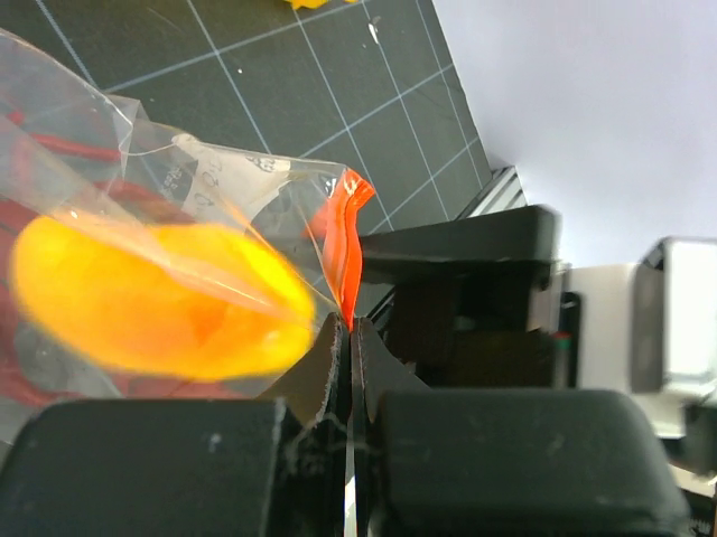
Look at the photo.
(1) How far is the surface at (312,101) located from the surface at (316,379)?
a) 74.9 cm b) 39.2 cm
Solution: b
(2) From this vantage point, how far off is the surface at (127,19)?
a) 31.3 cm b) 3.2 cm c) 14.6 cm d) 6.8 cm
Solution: a
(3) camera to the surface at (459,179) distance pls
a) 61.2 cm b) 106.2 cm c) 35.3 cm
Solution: a
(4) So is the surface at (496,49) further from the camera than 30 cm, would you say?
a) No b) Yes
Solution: b
